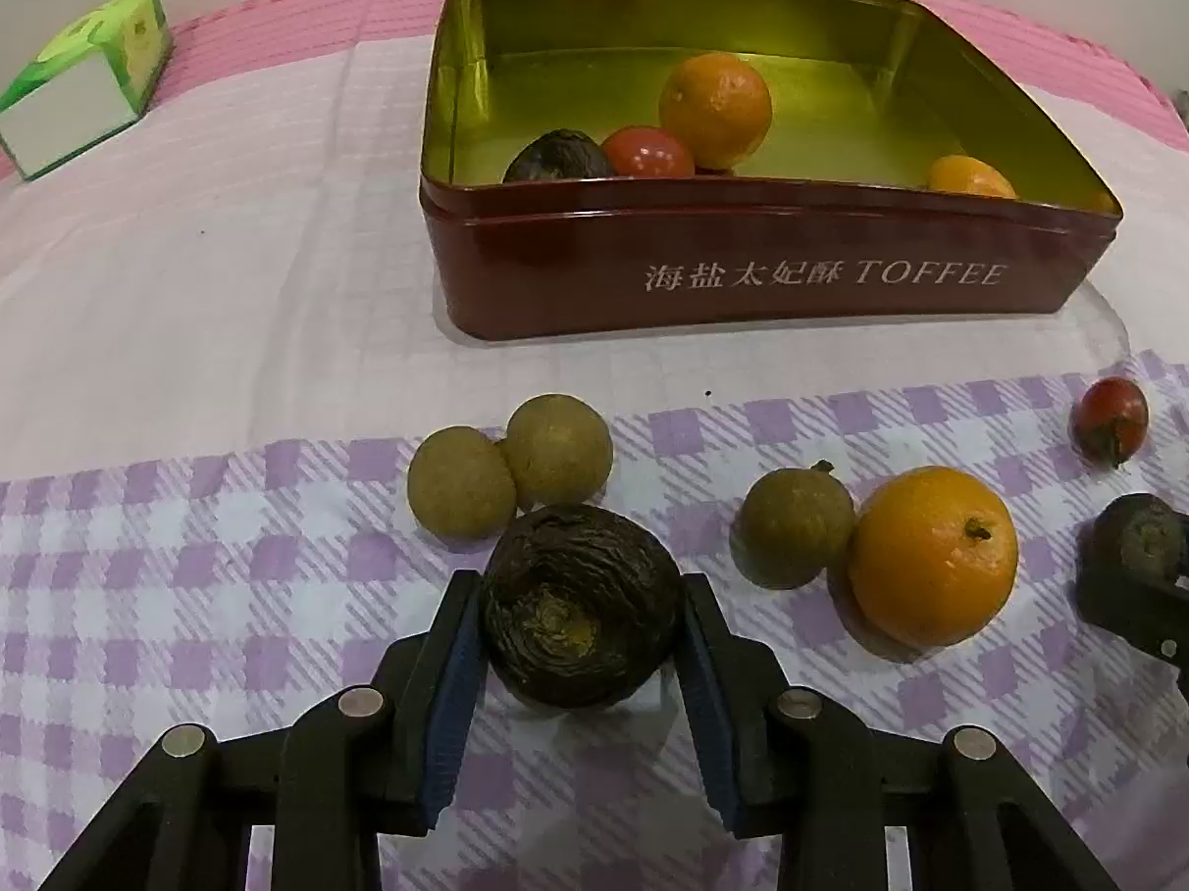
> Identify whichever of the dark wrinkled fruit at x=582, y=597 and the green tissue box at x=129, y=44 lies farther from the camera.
The green tissue box.
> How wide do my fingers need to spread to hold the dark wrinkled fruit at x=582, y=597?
3.7 cm.
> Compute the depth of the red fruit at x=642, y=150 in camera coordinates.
16.8 cm.
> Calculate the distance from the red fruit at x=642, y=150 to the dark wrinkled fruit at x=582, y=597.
13.2 cm.
